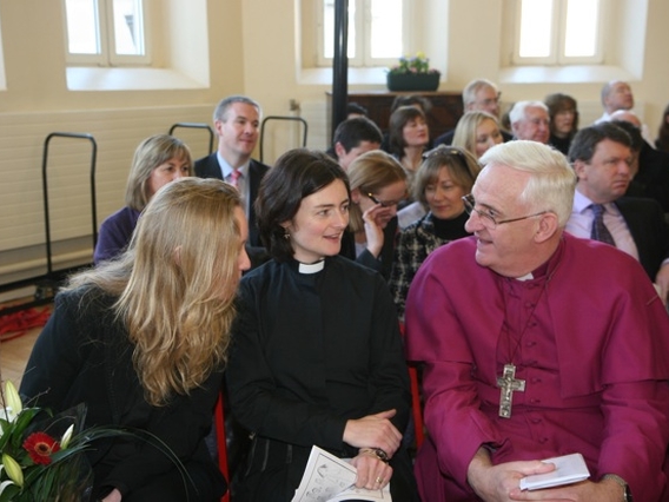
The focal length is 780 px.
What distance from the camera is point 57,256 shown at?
21.8 ft

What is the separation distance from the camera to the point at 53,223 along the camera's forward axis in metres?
6.41

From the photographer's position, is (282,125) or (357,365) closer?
(357,365)

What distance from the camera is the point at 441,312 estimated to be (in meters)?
2.58

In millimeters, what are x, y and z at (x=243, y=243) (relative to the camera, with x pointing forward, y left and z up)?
(2373, 277, 23)

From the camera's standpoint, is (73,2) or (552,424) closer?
(552,424)

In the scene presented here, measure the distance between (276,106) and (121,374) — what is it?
22.8 ft

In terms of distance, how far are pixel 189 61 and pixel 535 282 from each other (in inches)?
249

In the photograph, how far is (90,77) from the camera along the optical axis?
7.23 metres

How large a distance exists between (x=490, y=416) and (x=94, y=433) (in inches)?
53.6

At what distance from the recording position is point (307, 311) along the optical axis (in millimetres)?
2556

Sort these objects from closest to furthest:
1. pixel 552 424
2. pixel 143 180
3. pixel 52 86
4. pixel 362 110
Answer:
pixel 552 424, pixel 143 180, pixel 52 86, pixel 362 110

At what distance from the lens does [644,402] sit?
2.36 metres

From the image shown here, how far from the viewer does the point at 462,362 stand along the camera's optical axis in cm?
253

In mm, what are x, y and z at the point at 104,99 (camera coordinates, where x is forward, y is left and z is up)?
(6931, 2047, 1345)

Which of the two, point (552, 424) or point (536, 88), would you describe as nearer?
point (552, 424)

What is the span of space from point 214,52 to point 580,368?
6.50 metres

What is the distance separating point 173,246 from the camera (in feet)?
7.50

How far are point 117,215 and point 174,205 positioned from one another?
1.79 metres

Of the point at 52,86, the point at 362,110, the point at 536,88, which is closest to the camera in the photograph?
the point at 52,86

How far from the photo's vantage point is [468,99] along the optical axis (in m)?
7.15

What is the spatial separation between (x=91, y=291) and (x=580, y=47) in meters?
9.20

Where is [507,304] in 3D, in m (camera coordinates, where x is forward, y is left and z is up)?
(2.56, -0.56, -0.18)
